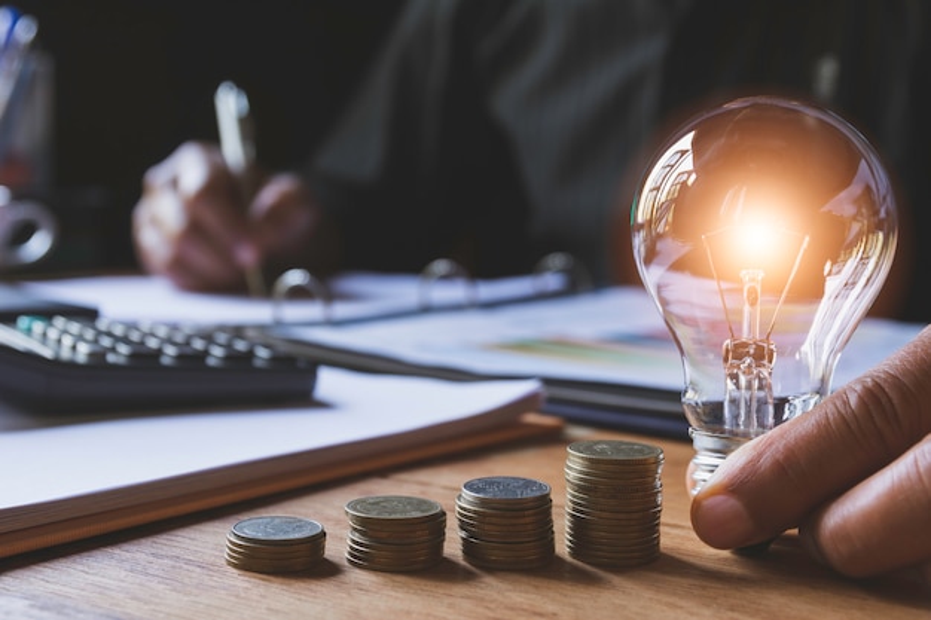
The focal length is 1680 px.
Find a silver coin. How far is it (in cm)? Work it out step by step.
Position in the image: (393, 509)
Edges: (345, 509), (442, 509)
Size in pixels = 442 - 345 = 97 px
Real size ≈ 2.1 cm
Distance = focal length × real size / size in pixels = 1680 × 2.1 / 97 = 36.4 cm
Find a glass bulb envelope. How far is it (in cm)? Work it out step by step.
Position in the image: (762, 260)
Edges: (696, 489), (785, 100)
Size in pixels = √((785 - 696)² + (489 - 100)²) = 399 px
Real size ≈ 9.2 cm
Distance = focal length × real size / size in pixels = 1680 × 9.2 / 399 = 38.7 cm
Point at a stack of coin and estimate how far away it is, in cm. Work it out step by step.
Position in the image: (613, 503)
Edges: (613, 440), (614, 567)
Size in pixels = √((614 - 613)² + (567 - 440)²) = 127 px
Real size ≈ 2.7 cm
Distance = focal length × real size / size in pixels = 1680 × 2.7 / 127 = 35.7 cm
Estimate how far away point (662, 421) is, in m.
0.473
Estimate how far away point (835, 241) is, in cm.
38.1
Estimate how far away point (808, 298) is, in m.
0.390
